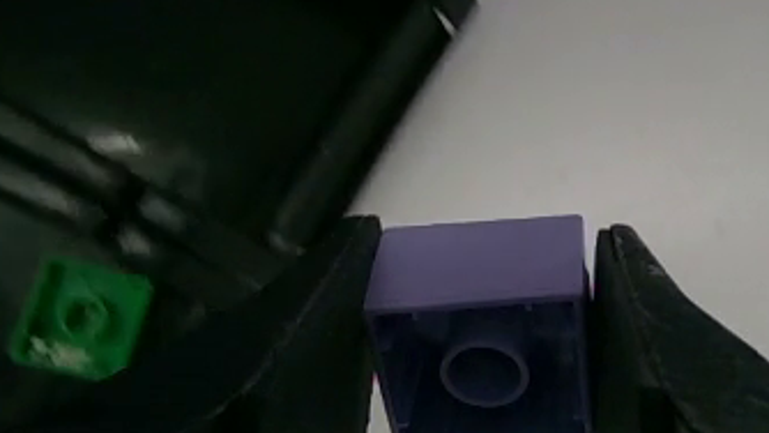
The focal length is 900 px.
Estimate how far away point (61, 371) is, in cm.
26.1
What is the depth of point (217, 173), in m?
0.30
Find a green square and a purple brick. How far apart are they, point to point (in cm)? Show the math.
Green square: pixel (86, 309), depth ≈ 26.8 cm
Purple brick: pixel (475, 305), depth ≈ 12.1 cm
Difference in the image plane ≈ 12.5 cm
Depth difference = 26.8 - 12.1 = 14.7 cm
Straight-line distance = √(difference in the image plane² + depth difference²) = √(12.5² + 14.7²) = 19.3 cm
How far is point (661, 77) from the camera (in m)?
0.36
